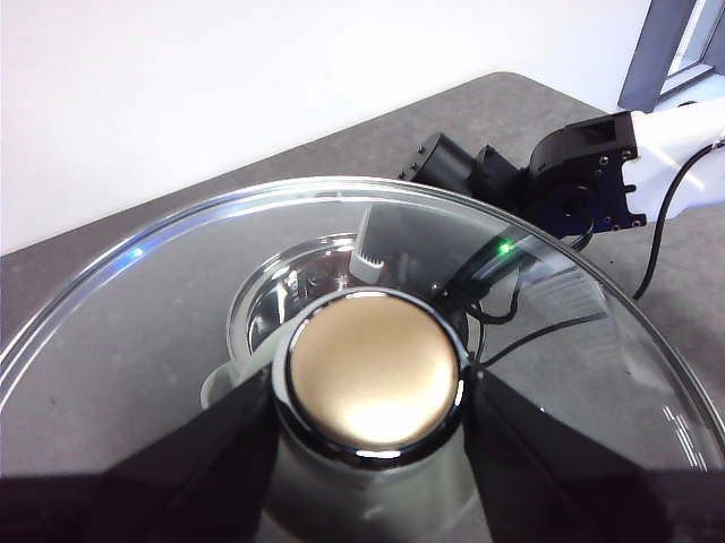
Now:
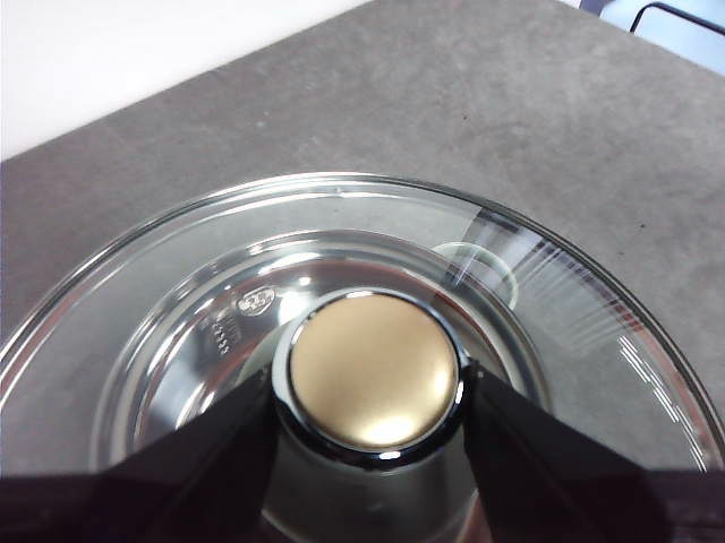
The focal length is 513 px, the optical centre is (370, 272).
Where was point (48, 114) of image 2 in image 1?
[191, 171]
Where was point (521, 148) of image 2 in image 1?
hidden
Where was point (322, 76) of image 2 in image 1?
[380, 152]
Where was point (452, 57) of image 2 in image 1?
[481, 141]
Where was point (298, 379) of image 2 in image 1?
moved
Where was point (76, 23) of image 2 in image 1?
[218, 112]
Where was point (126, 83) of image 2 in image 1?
[244, 153]
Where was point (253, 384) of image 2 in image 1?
on the gripper
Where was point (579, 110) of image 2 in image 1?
hidden
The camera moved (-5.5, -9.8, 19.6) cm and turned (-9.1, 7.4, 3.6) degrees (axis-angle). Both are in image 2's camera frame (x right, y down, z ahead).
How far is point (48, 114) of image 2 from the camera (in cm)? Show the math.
Same point in image 1: (191, 171)
Lens distortion: small
Without the rotation = (191, 171) rotated by (9.1, -7.4, -3.6) degrees = (93, 89)
Parallax in x = 93 - 48 = 45 px
Pixels from centre = 93 - 370 = -277 px
Depth = (focal length · move right - pixels from centre · move ahead) / parallax = (513 · (-5.5) - (-277) · 19.6) / 45 = (-2821.5 - (-5429.2)) / 45 = 2607.7 / 45 = 57.9 cm
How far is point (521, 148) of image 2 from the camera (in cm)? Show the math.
Same point in image 1: hidden, so can't triangulate
Depth ≈ 62.8 cm
